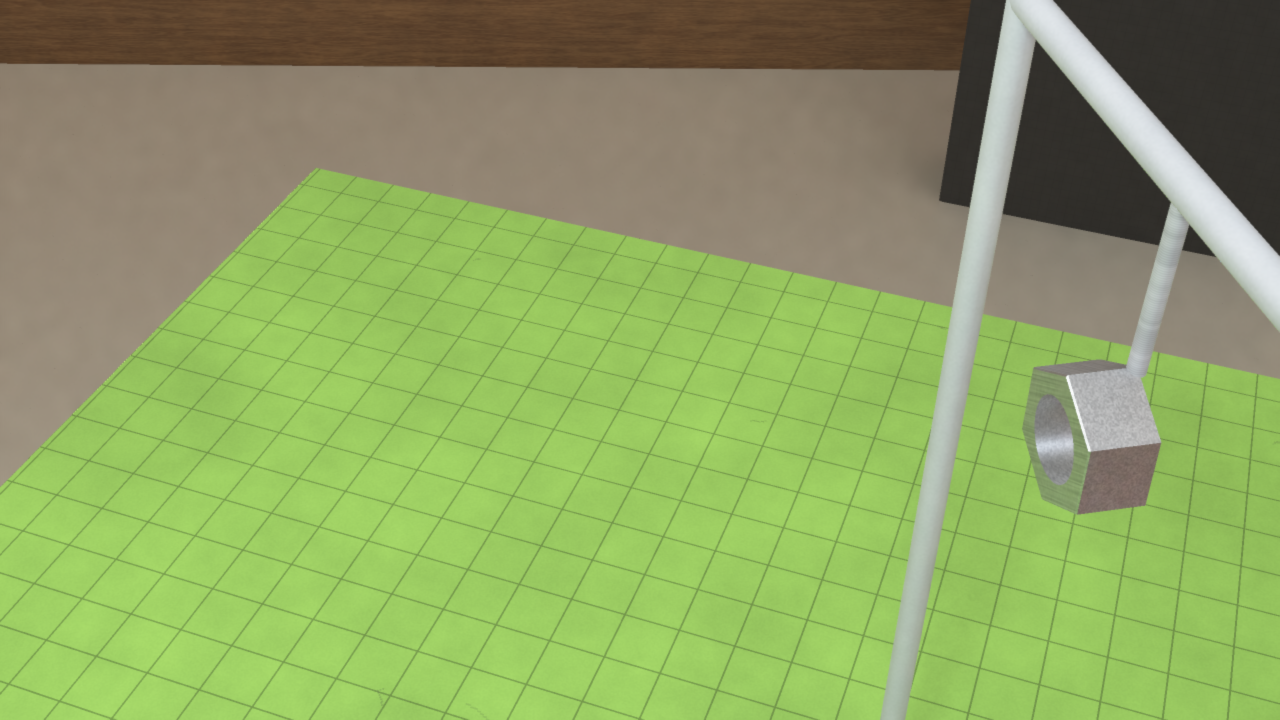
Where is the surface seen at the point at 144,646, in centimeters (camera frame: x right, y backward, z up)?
(-17.5, -54.6, -10.1)

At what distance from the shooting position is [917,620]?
42.1 centimetres

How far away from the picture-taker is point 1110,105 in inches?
10.69

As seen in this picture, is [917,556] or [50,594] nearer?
[917,556]

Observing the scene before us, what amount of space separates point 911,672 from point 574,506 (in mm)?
198

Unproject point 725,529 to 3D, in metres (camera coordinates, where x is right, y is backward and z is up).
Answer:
(0.033, -0.594, -0.065)

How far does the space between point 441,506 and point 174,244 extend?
1584mm

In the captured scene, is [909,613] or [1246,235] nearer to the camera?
[1246,235]

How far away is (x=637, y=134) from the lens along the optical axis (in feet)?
7.56

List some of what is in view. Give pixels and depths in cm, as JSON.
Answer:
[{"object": "nut", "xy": [1098, 434], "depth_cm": 27.3}]

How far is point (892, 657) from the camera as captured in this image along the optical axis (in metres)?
0.43

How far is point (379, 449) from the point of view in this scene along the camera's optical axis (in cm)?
62.6

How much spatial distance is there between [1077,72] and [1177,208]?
0.135ft

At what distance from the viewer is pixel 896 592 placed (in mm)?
570

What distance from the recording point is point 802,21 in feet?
7.91

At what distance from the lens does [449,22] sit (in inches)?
94.85

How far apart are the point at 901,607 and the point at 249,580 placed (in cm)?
26.3

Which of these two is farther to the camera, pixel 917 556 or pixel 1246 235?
pixel 917 556
